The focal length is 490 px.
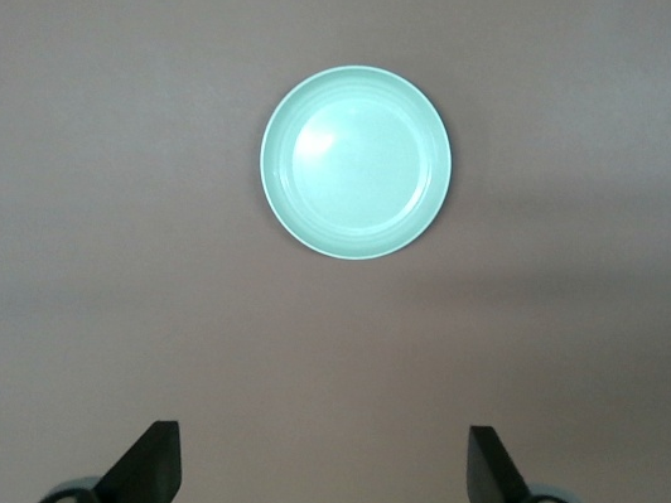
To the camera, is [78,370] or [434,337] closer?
[434,337]

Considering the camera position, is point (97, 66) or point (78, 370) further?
point (78, 370)

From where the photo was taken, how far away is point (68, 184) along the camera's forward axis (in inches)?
22.31

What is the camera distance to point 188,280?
0.579 meters

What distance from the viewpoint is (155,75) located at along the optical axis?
0.537m

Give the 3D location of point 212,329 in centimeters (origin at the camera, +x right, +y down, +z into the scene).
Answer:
(-14.7, 9.4, 58.9)

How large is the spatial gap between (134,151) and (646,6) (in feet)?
1.841

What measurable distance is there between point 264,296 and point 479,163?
0.287 meters

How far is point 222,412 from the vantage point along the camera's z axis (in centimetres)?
61.0

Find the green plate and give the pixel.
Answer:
(356, 163)

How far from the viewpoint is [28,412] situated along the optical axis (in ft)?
2.062

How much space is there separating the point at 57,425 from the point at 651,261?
75.0 centimetres

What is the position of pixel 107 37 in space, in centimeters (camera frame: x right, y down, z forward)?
(-24.2, -22.8, 53.3)

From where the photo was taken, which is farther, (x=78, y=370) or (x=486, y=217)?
(x=78, y=370)

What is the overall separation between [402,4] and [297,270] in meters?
0.305

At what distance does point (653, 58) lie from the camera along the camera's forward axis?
1.626 ft

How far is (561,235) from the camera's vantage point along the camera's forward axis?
537mm

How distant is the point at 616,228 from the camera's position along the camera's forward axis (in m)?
0.531
